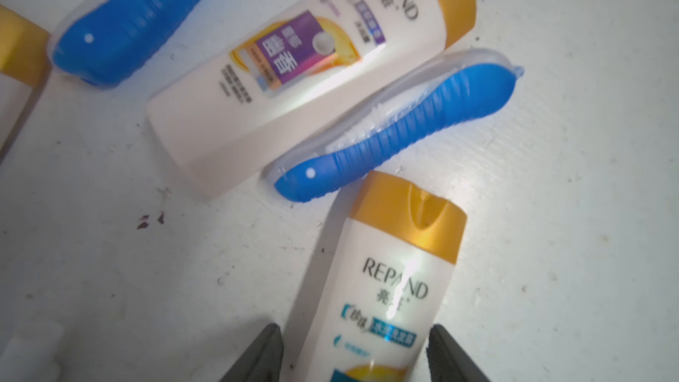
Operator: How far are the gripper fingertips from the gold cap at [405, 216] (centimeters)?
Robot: about 4.9 centimeters
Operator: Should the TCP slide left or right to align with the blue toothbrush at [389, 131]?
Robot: right
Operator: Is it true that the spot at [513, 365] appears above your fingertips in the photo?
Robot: no
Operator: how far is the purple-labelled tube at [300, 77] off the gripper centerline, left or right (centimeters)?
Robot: left: 1.3 centimeters
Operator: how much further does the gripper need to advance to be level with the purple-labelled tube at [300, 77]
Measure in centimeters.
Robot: about 2.2 centimeters
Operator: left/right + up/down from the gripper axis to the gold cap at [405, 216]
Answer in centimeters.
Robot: right: 2.0 centimeters; up: 4.4 centimeters
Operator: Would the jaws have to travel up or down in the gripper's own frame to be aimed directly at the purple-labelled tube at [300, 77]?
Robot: up
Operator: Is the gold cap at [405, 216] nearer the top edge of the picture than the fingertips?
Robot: yes
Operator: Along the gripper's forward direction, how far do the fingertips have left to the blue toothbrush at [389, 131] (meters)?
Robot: about 0.026 meters
